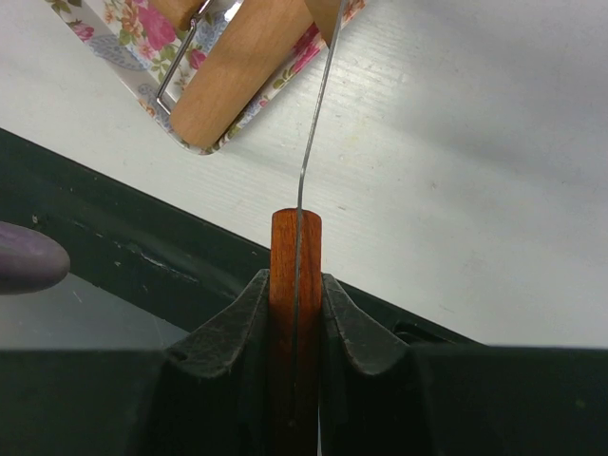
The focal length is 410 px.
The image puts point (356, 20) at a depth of 0.203 metres.
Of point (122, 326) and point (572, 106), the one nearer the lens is point (572, 106).
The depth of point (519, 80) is 0.192 metres.
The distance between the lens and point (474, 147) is 0.215 metres.
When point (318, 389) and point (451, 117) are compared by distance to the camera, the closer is point (318, 389).
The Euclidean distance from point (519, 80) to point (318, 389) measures 0.170 metres.
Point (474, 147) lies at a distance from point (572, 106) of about 0.046 metres.
